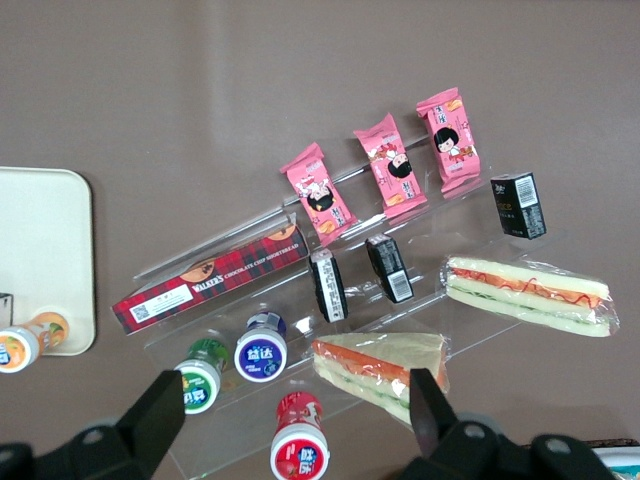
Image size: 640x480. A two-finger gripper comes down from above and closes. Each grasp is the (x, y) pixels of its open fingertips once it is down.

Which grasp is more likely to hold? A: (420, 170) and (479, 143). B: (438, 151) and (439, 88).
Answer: A

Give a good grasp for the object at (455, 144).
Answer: [[417, 157], [475, 135]]

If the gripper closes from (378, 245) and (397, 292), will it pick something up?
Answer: No

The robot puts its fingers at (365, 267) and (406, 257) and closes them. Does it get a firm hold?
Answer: Yes

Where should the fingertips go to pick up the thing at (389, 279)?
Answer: [[367, 274], [407, 258]]

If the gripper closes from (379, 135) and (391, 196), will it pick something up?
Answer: No

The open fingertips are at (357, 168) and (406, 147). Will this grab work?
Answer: Yes

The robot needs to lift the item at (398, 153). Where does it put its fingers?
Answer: [[362, 181], [414, 166]]

